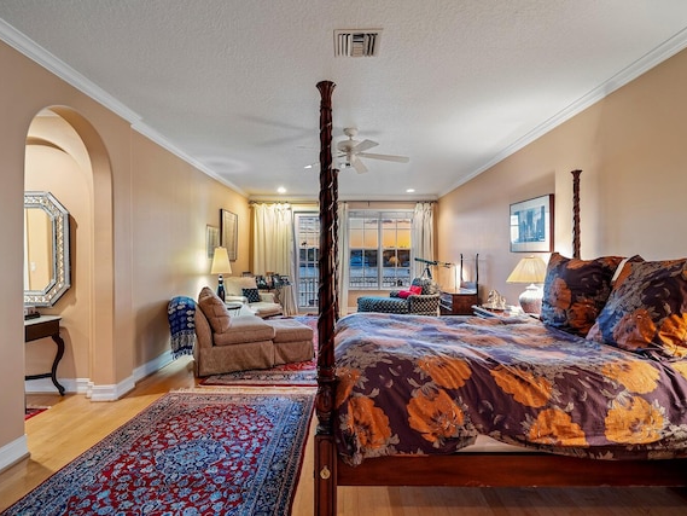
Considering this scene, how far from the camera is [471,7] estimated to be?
1946mm

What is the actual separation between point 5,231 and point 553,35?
3.51 metres

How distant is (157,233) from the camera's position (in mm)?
4008

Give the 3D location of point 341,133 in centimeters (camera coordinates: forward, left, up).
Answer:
(386, 3, 132)

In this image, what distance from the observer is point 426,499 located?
192 centimetres

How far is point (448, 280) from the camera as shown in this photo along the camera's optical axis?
7.04 m

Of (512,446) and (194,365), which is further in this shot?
(194,365)

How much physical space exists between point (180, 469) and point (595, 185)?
3.59 meters

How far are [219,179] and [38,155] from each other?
2770 millimetres

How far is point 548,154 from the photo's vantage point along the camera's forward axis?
360 centimetres

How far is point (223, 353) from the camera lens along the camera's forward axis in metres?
3.81

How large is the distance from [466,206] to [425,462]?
5.01m

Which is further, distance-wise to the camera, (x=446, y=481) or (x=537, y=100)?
(x=537, y=100)

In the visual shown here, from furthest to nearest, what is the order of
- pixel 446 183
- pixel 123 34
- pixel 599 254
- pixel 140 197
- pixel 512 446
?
pixel 446 183, pixel 140 197, pixel 599 254, pixel 123 34, pixel 512 446

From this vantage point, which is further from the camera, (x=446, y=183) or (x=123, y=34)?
(x=446, y=183)

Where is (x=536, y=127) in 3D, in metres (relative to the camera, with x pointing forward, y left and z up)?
(3.66, -1.94, 1.31)

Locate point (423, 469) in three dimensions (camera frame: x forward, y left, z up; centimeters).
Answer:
(162, -35, -94)

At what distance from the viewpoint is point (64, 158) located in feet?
10.9

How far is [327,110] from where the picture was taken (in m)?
1.86

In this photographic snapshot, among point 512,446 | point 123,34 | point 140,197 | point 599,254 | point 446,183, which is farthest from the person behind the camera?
point 446,183

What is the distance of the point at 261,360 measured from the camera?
13.0 ft

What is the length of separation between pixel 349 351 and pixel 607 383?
112 cm

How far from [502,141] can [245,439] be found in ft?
13.0
